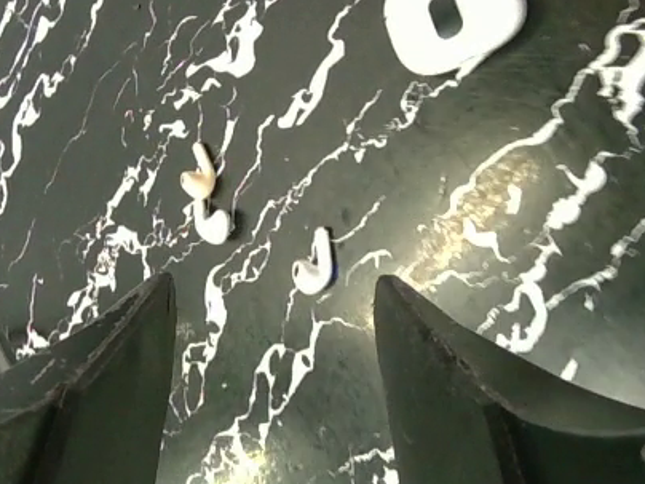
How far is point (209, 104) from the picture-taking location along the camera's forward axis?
1.119 feet

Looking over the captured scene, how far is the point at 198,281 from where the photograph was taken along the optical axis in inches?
13.82

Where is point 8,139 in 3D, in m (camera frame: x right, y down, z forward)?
(-0.236, -0.077, 0.450)

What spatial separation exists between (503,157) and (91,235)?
26.8 cm

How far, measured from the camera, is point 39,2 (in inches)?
16.69

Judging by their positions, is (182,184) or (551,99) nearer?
(551,99)

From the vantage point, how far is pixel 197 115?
34.7 centimetres

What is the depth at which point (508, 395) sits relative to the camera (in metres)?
0.08

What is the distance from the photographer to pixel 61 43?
1.351 ft

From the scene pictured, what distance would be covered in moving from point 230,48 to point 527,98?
0.16m

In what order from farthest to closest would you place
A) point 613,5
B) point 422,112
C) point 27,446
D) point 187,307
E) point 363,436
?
point 187,307 > point 363,436 > point 422,112 > point 613,5 > point 27,446

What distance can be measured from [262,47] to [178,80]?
63mm

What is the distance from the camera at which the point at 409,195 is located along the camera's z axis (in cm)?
28.1

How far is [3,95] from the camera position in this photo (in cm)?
45.2

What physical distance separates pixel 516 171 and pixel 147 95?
0.22 m

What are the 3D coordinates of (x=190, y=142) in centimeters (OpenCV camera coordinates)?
(-7.5, -5.7, 35.0)

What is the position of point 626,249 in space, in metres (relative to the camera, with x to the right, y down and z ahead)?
(0.111, 0.003, 0.236)

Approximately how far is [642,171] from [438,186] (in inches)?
3.06

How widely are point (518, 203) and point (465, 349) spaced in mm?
172

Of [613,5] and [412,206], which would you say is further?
[412,206]

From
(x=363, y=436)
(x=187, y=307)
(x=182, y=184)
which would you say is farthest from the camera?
(x=187, y=307)

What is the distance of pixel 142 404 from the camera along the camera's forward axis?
0.373 feet

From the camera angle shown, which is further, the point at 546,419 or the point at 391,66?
the point at 391,66
